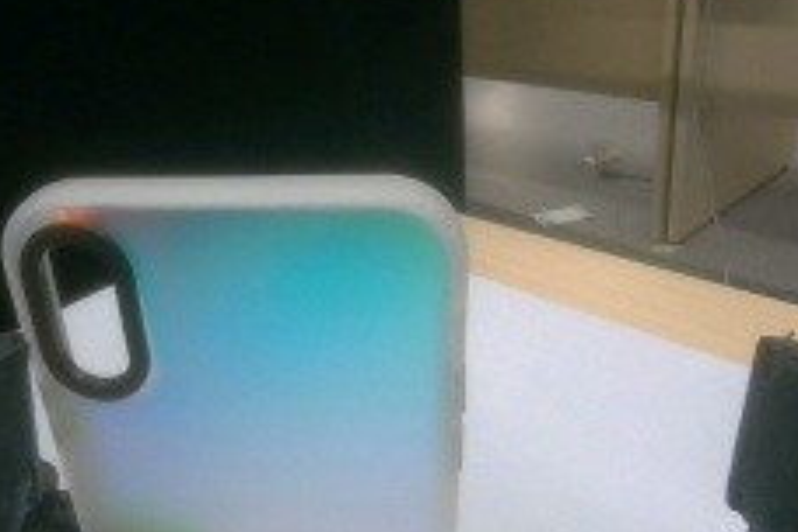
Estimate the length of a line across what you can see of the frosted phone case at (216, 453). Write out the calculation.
Real size: about 7.0 cm
Edges: (61, 453), (460, 453)
Apparent size = 460 - 61 = 399 px
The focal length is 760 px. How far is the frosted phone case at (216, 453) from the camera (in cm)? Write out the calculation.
Depth = focal length * real size / apparent size = 760 * 7.0 / 399 = 13.3 cm
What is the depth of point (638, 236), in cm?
178.6
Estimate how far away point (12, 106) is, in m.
0.954
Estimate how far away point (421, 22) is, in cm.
136.0
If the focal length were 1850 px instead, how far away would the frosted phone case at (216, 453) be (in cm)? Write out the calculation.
Depth = focal length * real size / apparent size = 1850 * 7.0 / 399 = 32.5 cm
